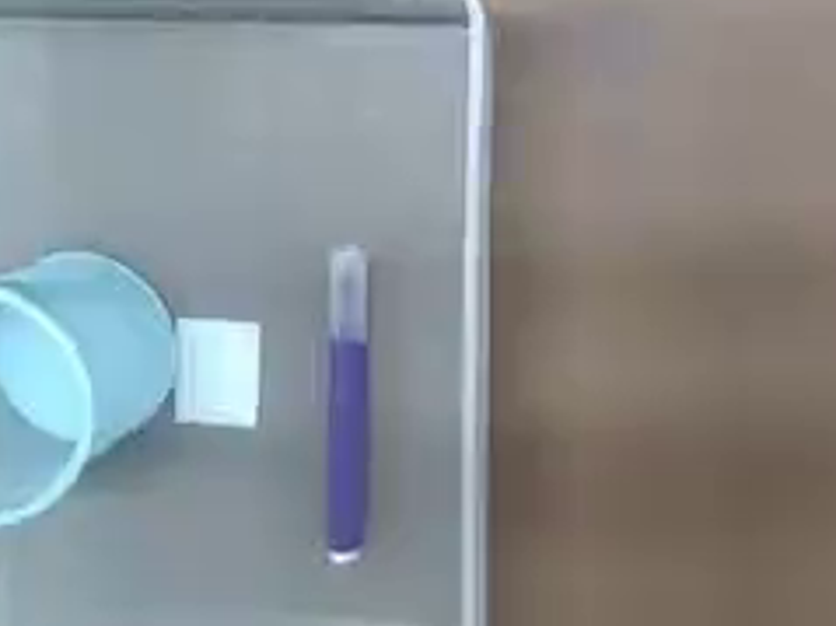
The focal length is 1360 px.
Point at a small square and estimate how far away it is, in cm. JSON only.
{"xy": [218, 372], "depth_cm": 57.5}
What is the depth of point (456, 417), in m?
0.57
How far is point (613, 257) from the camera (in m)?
0.56
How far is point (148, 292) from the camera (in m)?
0.57
